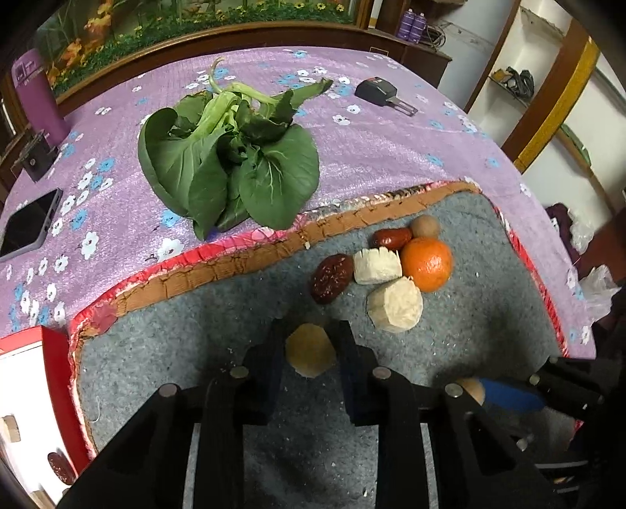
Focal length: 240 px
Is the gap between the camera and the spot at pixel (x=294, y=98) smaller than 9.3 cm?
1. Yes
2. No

2

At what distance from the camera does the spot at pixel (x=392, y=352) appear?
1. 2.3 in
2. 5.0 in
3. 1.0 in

2

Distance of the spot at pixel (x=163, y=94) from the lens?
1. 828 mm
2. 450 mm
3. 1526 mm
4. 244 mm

4

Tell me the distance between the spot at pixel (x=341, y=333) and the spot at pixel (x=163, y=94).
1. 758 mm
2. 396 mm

2

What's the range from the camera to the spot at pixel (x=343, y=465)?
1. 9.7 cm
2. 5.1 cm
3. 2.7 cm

1

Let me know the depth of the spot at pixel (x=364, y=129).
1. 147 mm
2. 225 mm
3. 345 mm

2

